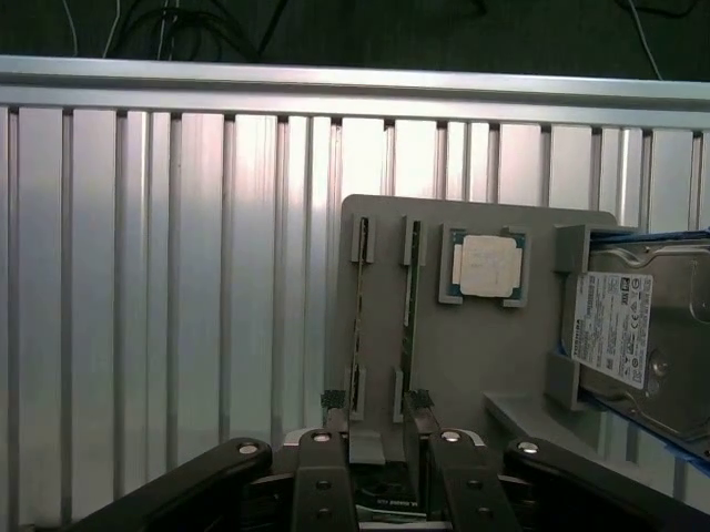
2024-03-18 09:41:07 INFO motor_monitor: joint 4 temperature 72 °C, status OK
### Please verify whether the lens is less than 0.6 metres from pixel column 485, row 431. Answer yes or no.
Yes.

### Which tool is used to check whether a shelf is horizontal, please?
A spirit level.

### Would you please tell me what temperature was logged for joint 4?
The logged temperature for joint 4 was 72 °C.

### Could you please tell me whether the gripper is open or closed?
It looks partly open.

### Guess how far the grey holder at pixel column 477, row 372 is from the lens.
0.326 metres.

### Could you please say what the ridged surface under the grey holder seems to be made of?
It seems to be made of bare, silvery metal, perhaps aluminium.

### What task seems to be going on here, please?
The robot seems to be handling computer parts, placing them in or taking them from a grey holder.

